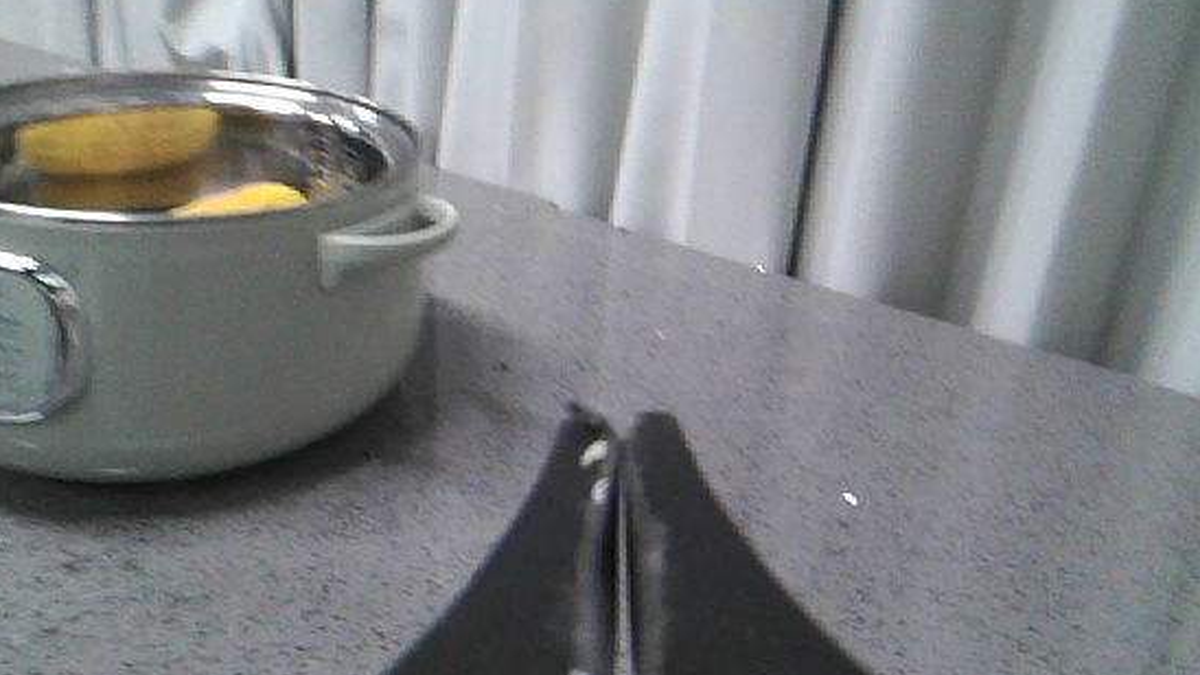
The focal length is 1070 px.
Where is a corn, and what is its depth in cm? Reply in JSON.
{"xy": [150, 136], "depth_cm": 60.4}
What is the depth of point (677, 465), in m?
0.100
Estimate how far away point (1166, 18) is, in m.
0.649
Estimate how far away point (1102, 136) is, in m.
0.674
